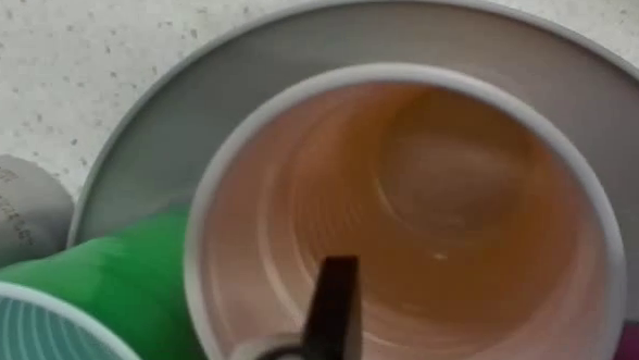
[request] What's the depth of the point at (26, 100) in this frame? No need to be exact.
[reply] Looks like 31 cm.
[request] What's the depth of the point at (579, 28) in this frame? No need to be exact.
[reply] Looks like 25 cm.
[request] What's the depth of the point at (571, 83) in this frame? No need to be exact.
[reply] Looks like 25 cm.
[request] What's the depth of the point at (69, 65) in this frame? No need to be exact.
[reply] Looks like 30 cm.
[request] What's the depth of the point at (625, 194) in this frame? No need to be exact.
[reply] Looks like 26 cm.
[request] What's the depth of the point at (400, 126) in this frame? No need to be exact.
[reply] Looks like 26 cm.
